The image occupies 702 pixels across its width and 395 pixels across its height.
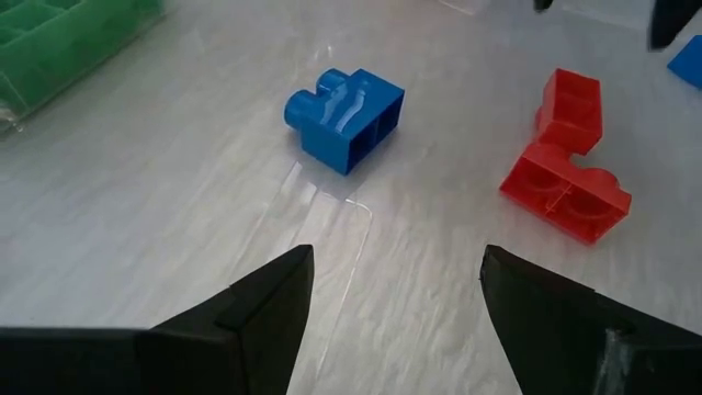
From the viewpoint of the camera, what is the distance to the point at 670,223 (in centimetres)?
22.6

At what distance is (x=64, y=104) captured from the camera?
0.238 m

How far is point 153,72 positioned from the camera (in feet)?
0.870

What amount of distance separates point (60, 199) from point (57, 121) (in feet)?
0.221

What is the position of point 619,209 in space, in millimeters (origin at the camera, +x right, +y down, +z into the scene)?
(142, 4, 188)

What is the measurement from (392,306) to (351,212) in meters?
0.059

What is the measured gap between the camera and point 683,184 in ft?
0.814

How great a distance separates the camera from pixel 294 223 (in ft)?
0.660

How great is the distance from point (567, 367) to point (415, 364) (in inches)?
4.24

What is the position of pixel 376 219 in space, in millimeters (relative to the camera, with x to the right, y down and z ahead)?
(13, 11, 208)

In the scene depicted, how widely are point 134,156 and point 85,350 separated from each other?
217 millimetres

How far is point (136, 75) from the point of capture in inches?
10.30

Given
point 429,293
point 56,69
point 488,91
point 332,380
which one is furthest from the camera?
point 488,91

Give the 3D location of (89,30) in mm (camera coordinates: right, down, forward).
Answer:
(-186, -120, 246)

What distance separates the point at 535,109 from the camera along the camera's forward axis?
11.08 inches

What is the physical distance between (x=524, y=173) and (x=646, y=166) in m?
0.116

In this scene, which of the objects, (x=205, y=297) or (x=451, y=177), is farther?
(x=451, y=177)

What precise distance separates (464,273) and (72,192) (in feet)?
0.734

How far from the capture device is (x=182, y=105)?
248 mm

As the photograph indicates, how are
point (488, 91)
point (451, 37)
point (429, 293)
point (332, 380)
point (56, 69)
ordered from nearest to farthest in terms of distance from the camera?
point (332, 380) → point (429, 293) → point (56, 69) → point (488, 91) → point (451, 37)

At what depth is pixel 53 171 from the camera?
0.676 feet

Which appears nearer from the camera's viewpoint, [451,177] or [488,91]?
[451,177]
